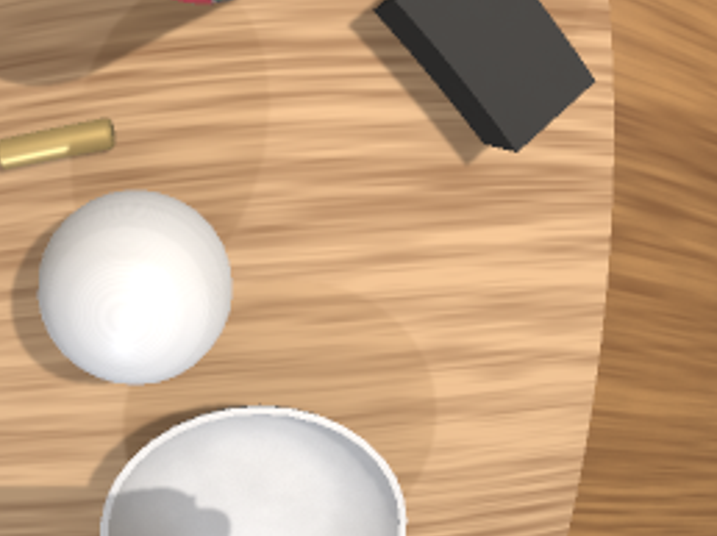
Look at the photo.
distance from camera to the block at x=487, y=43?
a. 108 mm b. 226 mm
b.
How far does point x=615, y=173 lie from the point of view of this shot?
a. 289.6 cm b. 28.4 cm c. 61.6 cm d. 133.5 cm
b.
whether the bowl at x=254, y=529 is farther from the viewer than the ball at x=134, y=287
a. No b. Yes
b.
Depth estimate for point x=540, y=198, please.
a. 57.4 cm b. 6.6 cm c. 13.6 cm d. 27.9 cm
d.
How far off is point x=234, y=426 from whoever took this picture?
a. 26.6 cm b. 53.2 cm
a.
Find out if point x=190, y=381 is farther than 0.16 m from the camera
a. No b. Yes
b.
